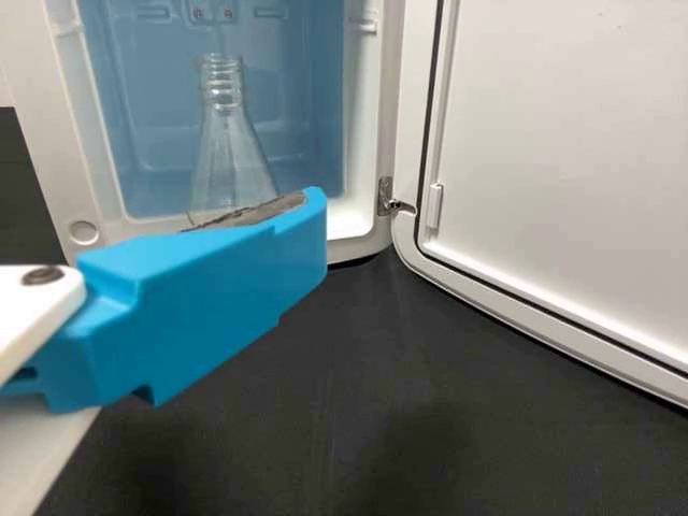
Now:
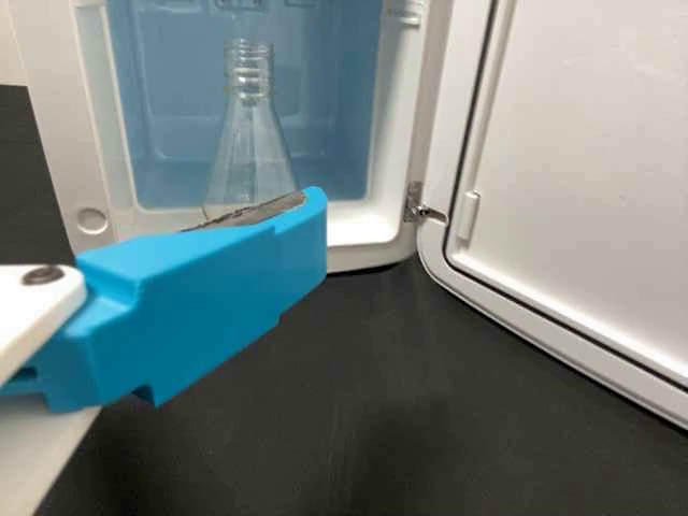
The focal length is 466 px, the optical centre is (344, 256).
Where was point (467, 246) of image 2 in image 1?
[436, 234]
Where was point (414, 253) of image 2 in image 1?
[389, 244]
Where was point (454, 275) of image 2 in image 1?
[428, 263]
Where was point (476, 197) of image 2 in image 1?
[440, 188]
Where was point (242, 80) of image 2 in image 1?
[216, 92]
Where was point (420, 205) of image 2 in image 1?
[391, 199]
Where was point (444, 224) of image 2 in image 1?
[414, 215]
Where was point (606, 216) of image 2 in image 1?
[554, 197]
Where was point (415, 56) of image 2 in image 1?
[375, 60]
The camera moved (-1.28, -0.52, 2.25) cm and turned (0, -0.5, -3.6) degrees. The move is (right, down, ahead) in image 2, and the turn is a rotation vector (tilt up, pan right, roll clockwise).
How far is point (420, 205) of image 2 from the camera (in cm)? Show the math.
In image 1: (391, 199)
Lens distortion: small
Without the rotation = (391, 199) rotated by (0, 0.5, 3.6) degrees = (399, 202)
Disparity in x = 399 − 420 = -21 px
Pixels from centre = 399 − 344 = 55 px
Depth = (focal length × move right − pixels from centre × move ahead) ÷ disparity = (466 × (-1.28) − 55 × 2.25) ÷ (-21) = (-596.48 − 123.75) ÷ (-21) = -720.23 ÷ (-21) = 34.3 cm
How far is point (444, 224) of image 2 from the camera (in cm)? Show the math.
In image 1: (414, 215)
Lens distortion: small
Without the rotation = (414, 215) rotated by (0, 0.5, 3.6) degrees = (421, 220)
Disparity in x = 421 − 444 = -23 px
Pixels from centre = 421 − 344 = 77 px
Depth = (focal length × move right − pixels from centre × move ahead) ÷ disparity = (466 × (-1.28) − 77 × 2.25) ÷ (-23) = (-596.48 − 173.25) ÷ (-23) = -769.73 ÷ (-23) = 33.5 cm
